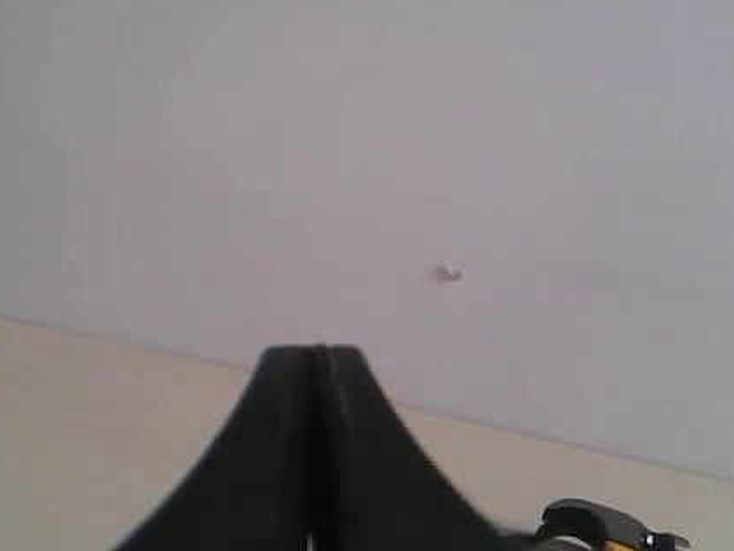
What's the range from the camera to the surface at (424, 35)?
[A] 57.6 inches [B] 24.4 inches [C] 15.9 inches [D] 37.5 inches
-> [B] 24.4 inches
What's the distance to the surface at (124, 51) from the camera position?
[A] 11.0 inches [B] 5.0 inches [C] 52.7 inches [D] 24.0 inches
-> [D] 24.0 inches
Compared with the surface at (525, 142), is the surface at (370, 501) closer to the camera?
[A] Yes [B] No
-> [A] Yes
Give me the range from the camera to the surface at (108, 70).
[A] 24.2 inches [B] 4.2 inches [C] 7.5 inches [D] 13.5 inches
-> [A] 24.2 inches
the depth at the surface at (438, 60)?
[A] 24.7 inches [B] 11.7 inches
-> [A] 24.7 inches
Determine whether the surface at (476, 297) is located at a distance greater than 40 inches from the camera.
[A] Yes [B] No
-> [B] No
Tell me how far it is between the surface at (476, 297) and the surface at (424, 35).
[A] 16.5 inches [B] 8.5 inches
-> [B] 8.5 inches
